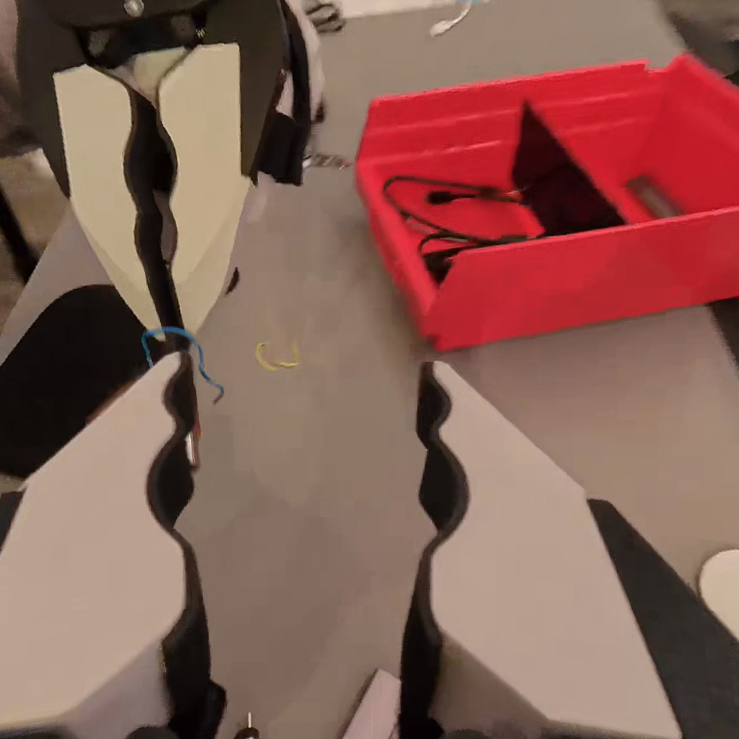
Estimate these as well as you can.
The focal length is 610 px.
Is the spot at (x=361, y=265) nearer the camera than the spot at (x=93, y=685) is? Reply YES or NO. NO.
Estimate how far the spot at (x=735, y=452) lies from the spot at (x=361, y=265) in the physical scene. 0.314 m.
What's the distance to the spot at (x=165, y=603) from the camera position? 0.069 m.
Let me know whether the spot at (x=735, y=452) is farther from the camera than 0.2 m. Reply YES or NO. YES.
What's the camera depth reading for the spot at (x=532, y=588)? 0.077 m.
